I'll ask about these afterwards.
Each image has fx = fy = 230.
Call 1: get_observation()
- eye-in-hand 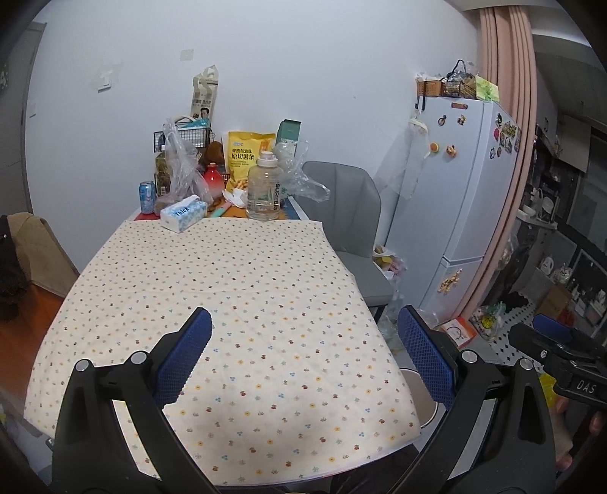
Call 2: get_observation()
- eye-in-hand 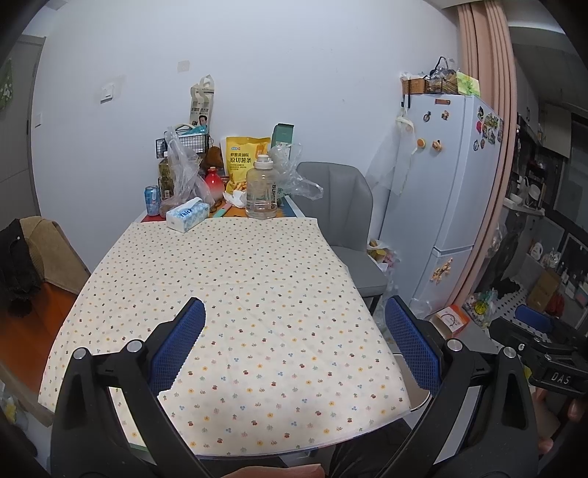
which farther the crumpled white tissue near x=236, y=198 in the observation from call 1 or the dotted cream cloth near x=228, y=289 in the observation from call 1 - the crumpled white tissue
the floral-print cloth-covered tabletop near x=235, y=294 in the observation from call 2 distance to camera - 45.6cm
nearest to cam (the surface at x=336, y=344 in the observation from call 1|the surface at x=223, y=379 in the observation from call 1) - the surface at x=223, y=379 in the observation from call 1
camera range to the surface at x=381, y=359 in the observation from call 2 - 33.2cm
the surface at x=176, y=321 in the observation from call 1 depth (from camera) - 35.7cm
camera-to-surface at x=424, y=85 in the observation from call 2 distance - 94.1cm
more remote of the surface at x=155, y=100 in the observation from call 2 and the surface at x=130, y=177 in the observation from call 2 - the surface at x=130, y=177 in the observation from call 2
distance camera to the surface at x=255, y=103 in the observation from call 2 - 103.1cm
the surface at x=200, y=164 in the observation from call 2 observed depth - 98.3cm
